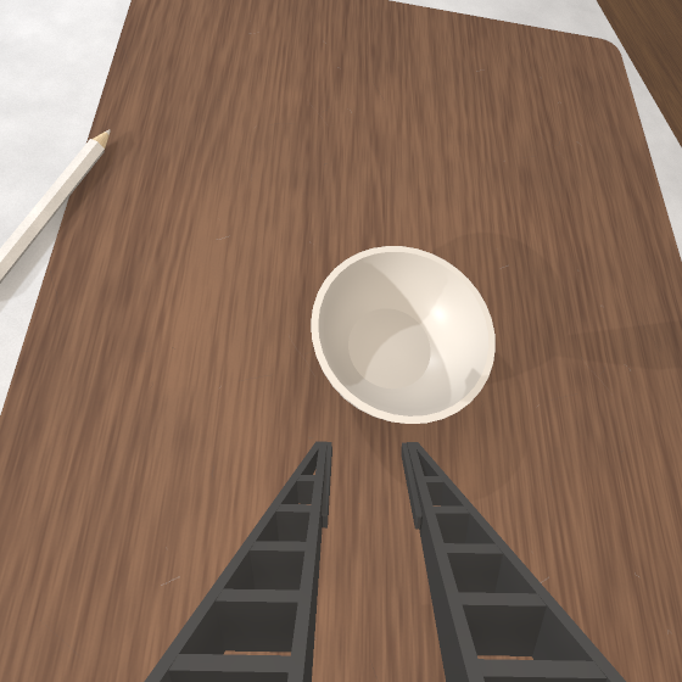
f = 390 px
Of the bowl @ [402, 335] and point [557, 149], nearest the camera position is the bowl @ [402, 335].
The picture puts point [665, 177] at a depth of 10.4 inches.
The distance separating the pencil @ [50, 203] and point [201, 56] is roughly 5.2 inches.
